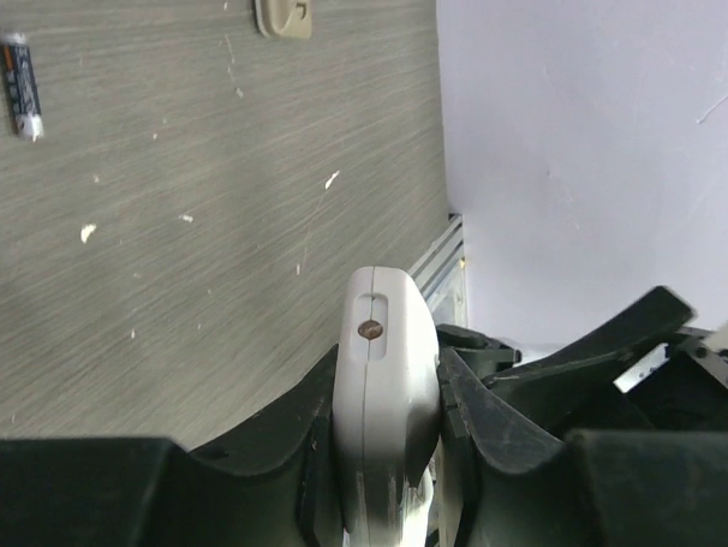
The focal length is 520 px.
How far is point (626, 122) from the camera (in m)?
0.623
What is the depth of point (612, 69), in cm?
60.2
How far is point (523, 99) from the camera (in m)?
0.655
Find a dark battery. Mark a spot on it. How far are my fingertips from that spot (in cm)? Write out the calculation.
Where the fingertips would meet: at (387, 354), depth ≈ 14.9 cm
Dark battery: at (15, 53), depth ≈ 21.6 cm
Ahead = object depth - fingertip depth = 21.6 - 14.9 = 6.7 cm
Right of the fingertips ≈ -15.9 cm
Down from the fingertips ≈ -11.8 cm
Distance = sqrt(ahead^2 + right^2 + down^2) = sqrt(6.7^2 + (-15.9)^2 + (-11.8)^2) = 20.9 cm
